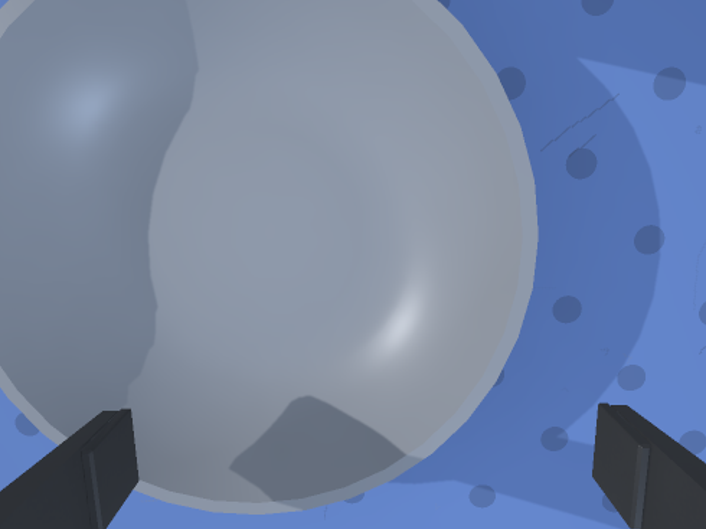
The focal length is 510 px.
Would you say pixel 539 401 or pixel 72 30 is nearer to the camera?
pixel 72 30

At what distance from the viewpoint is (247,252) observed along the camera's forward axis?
124mm

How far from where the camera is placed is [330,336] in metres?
0.128

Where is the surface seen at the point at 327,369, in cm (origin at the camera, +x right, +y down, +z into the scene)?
(-0.6, 2.6, 12.7)

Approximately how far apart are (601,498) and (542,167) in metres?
0.091

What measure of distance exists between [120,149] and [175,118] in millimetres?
15

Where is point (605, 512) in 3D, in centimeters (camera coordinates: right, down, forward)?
(6.9, 6.8, 13.9)

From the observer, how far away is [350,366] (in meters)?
0.126

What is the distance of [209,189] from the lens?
121 mm

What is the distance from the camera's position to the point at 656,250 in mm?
123

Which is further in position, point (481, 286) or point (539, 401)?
point (539, 401)

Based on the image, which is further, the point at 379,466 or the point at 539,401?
the point at 539,401

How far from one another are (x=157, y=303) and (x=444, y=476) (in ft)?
0.292

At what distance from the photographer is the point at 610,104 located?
11.7 centimetres

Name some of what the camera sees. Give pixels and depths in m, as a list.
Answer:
- bowl [252, 231]: 0.123 m

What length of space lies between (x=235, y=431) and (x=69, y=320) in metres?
0.047

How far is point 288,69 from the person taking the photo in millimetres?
112

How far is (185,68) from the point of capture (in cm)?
11.2
